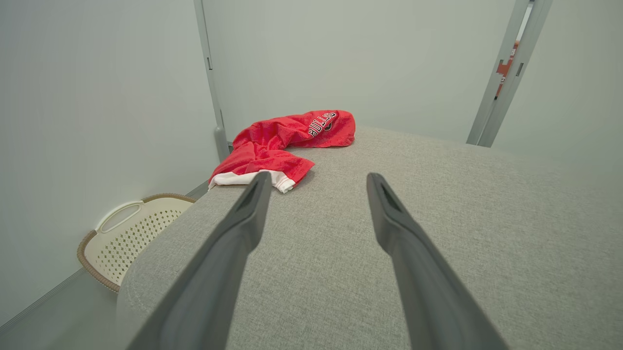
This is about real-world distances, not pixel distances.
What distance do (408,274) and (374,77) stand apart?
0.794 meters

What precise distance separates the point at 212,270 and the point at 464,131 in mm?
874

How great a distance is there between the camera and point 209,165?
2.757 ft

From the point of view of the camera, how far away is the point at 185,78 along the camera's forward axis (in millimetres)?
667

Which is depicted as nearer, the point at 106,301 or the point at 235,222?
the point at 235,222

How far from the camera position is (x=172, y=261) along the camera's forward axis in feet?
0.813

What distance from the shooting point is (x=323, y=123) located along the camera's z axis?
42.5cm

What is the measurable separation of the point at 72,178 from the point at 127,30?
0.343m

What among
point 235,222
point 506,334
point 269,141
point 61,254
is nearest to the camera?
point 235,222

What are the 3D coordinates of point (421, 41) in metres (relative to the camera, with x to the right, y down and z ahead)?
(0.322, -0.367, 0.678)

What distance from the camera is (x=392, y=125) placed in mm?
822

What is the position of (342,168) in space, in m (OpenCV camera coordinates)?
(0.050, 0.002, 0.369)

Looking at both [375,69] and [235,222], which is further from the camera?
[375,69]

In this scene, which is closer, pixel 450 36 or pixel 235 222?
pixel 235 222

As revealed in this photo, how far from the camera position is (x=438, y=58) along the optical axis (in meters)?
0.682

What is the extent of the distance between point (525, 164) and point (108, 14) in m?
0.852

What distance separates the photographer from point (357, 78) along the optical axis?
0.789 meters

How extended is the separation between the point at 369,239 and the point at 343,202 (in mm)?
62

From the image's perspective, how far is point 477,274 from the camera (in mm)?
218

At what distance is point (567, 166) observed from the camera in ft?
1.303

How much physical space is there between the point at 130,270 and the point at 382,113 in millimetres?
780

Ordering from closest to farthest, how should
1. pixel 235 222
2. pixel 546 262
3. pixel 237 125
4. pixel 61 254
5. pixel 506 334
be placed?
pixel 235 222, pixel 506 334, pixel 546 262, pixel 61 254, pixel 237 125

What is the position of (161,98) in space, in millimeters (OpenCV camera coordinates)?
(-393, -183, 616)
